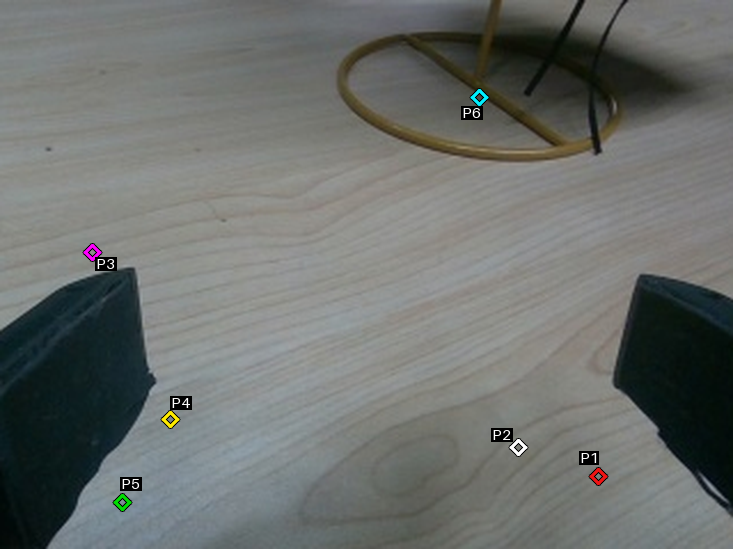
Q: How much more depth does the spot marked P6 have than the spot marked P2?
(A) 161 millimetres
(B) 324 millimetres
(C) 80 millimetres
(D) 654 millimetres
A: (A)
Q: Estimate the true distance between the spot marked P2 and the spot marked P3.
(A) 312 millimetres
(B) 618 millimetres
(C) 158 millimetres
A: (C)
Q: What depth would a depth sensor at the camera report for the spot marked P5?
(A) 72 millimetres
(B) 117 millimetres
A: (B)
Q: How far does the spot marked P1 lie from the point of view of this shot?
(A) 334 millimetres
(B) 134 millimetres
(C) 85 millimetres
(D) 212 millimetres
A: (B)
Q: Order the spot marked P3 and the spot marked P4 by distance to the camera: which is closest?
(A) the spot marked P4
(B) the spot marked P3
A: (A)
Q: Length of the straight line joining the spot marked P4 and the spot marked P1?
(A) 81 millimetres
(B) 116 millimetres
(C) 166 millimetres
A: (B)
